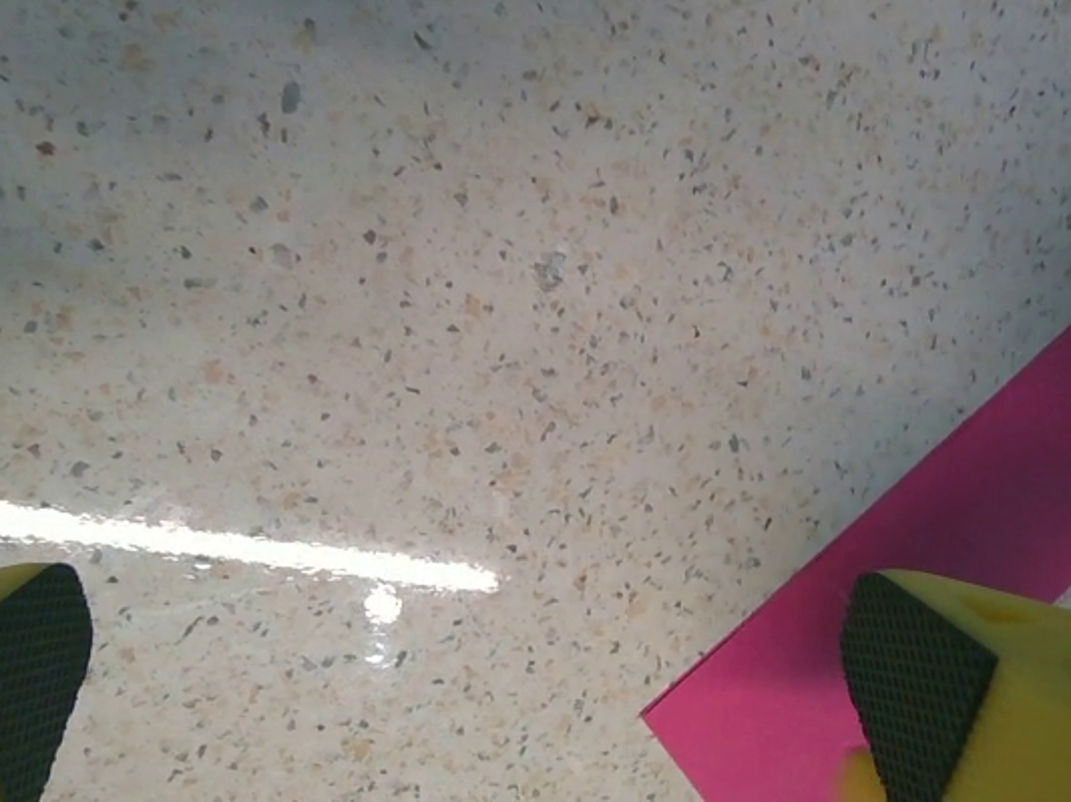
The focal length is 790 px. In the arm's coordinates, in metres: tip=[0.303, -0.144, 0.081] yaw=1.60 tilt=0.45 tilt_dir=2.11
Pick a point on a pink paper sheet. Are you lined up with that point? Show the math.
Pink paper sheet: pixel (995, 511)
Going straight down, the gripper lands at: (327, 407)
Gap right in the picture ≈ 0.208 m
Gap up in the picture ≈ -0.065 m
Picture right, in the arm's axes = (cos(yaw), sin(yaw)) = (cos(1.60), sin(1.60)) = (-0.029, 1.000)
Picture up, in the arm's axes = (-sin(yaw), cos(yaw)) = (-1.000, -0.029)
Move = gap right * picture right + gap up * picture up = 0.208 * (-0.029, 1.000) + (-0.065) * (-1.000, -0.029) = (0.059, 0.210) m
Target = tip + move = (0.303, -0.144) + (0.059, 0.210) = (0.362, 0.066) m
Distance to move = sqrt(0.059^2 + 0.210^2) = 0.218 m
Lined up (within 0.02 m)? 0.218 >= 0.02, so no
